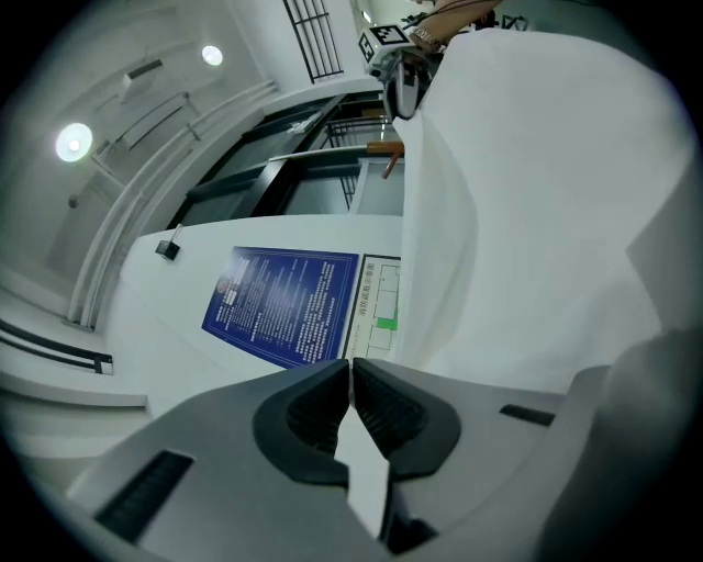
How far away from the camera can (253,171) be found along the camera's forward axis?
1348mm

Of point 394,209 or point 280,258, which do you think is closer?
point 280,258

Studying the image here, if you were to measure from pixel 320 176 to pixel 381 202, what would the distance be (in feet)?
2.367

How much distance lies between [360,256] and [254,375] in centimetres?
39.7

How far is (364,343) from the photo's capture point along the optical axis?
12.91 inches

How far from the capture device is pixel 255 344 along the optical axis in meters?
0.366

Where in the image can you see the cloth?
(549, 199)

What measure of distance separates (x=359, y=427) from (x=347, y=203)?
1.167m

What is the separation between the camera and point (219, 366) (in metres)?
0.364

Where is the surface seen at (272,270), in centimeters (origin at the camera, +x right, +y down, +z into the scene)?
(-21.3, -2.0, 43.9)

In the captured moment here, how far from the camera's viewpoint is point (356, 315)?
0.352m

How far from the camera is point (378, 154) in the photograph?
1076 mm

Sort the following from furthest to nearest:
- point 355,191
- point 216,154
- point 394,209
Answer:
point 216,154 → point 355,191 → point 394,209

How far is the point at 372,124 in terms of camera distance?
1.421 meters

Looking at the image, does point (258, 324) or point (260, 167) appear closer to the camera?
point (258, 324)

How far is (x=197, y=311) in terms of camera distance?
0.448 m

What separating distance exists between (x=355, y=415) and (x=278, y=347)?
0.224 meters

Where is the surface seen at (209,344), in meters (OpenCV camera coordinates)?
(-0.422, 0.200, 0.393)
